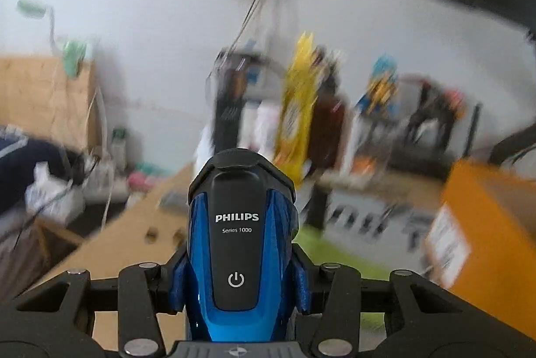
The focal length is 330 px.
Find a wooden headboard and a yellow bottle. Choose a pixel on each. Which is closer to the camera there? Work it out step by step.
Wooden headboard: at (28, 93), depth ≈ 103.8 cm
Yellow bottle: at (300, 79), depth ≈ 42.1 cm
Comparison: 42.1 < 103.8
Closer to the camera: yellow bottle
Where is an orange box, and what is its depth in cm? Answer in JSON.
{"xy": [502, 237], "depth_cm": 19.9}
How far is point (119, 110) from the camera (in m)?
1.000
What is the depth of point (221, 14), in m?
0.784
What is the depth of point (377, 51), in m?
0.696
